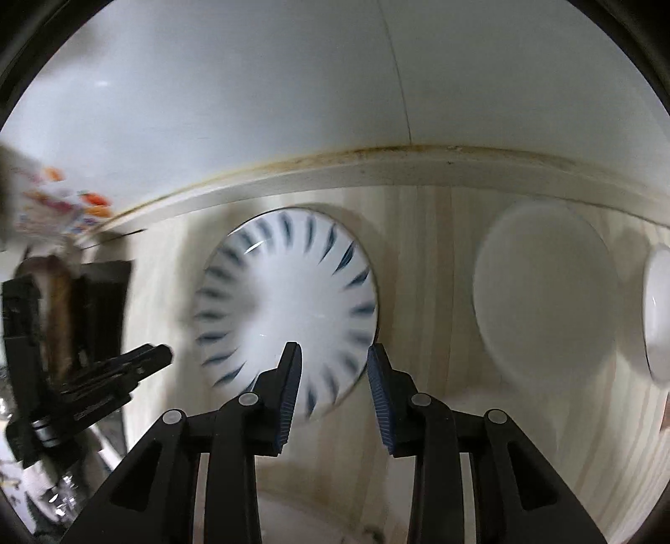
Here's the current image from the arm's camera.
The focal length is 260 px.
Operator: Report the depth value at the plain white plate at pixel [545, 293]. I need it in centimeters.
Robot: approximately 14.8 centimeters
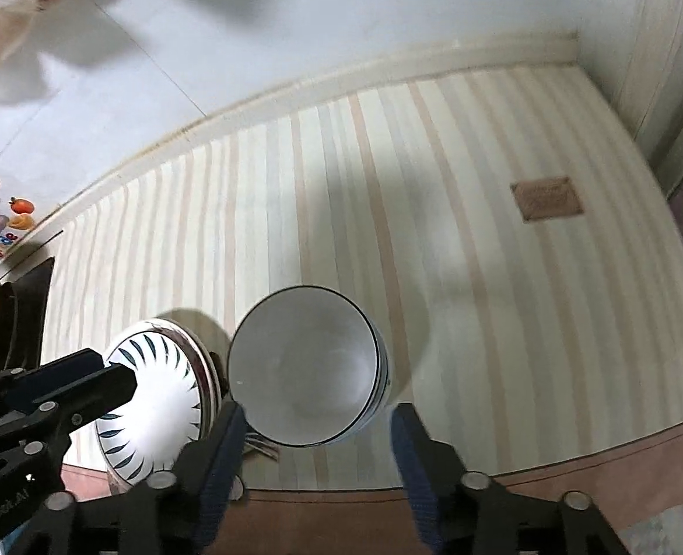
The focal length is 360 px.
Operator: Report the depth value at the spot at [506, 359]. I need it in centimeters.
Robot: approximately 29.1 centimeters
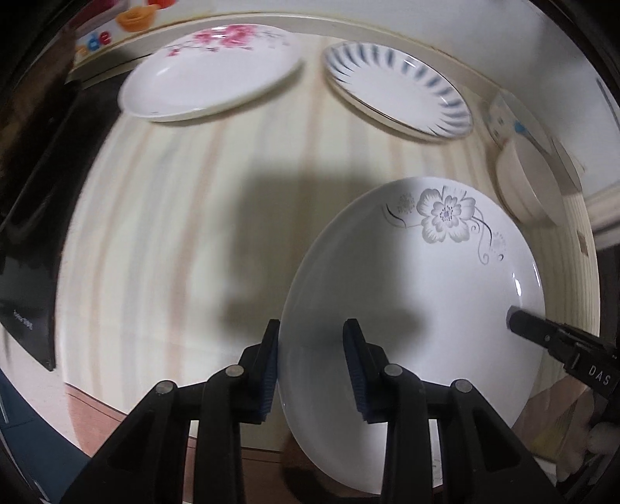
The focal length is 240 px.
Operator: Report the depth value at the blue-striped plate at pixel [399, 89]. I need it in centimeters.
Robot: approximately 28.7 centimeters
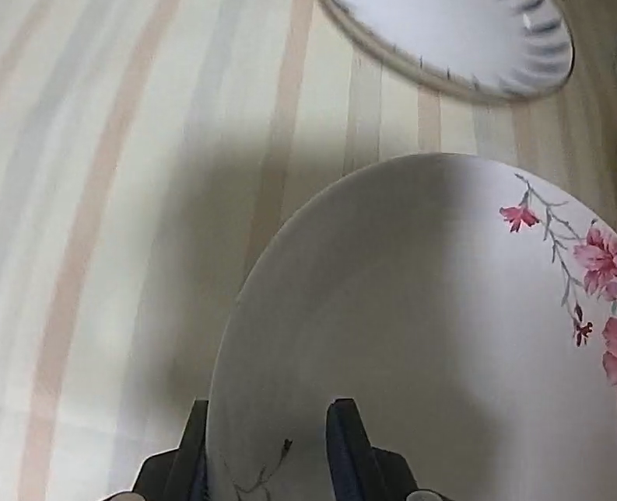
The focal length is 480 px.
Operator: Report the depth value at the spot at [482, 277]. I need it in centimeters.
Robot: approximately 17.5 centimeters
